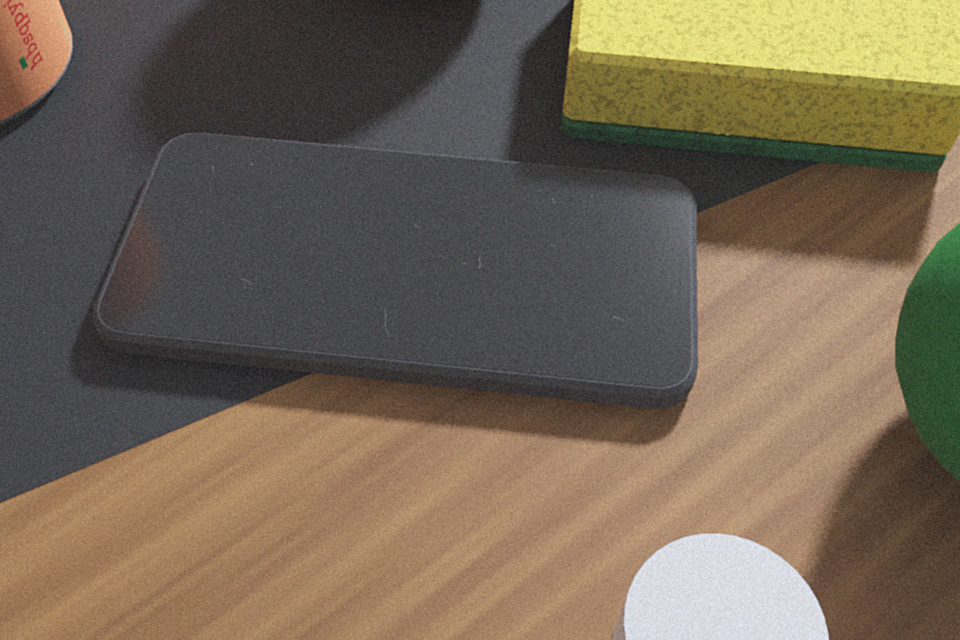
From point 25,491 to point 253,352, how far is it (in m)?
0.057

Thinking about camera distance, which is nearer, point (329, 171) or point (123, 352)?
point (123, 352)

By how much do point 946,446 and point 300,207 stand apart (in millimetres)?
160

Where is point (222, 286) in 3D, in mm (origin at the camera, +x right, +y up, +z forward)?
(-62, 8, 245)

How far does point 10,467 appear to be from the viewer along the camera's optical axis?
225 mm

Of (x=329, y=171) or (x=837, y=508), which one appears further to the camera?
(x=329, y=171)

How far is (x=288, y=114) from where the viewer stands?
0.292 m

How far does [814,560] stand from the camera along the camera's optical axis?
0.707 feet

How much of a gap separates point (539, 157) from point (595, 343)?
2.74 inches

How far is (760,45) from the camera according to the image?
26.6 centimetres

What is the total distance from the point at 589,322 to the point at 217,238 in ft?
0.312

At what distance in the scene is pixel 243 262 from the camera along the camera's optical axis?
9.83 inches

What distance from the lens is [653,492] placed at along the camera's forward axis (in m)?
0.224

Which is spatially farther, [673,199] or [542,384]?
[673,199]

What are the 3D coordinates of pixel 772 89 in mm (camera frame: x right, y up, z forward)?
(76, 60, 264)

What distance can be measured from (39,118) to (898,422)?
9.60 inches

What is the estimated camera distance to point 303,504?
0.222 meters

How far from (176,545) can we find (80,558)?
0.020 m

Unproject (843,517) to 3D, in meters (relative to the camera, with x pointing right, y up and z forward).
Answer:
(0.079, -0.043, 0.221)

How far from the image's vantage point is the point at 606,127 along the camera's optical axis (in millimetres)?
283

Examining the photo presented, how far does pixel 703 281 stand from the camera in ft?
0.849
